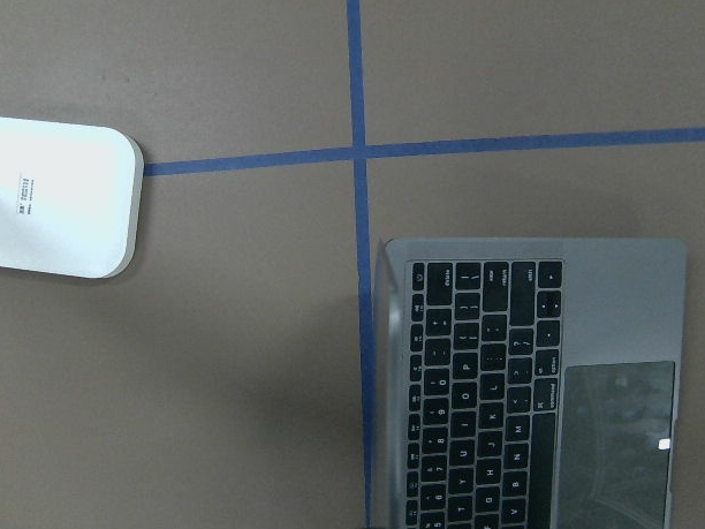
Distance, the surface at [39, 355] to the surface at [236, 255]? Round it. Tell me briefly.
19 cm
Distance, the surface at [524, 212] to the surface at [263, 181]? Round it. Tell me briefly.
20 cm
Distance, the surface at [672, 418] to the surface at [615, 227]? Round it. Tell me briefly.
14 cm
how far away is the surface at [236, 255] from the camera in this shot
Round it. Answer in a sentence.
The camera is 42 cm from the surface at [236, 255].
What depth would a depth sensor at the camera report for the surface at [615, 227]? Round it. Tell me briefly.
Somewhere near 39 cm.
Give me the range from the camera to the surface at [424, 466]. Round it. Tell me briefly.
36 cm from the camera.
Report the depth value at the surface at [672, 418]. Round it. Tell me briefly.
Depth: 38 cm.
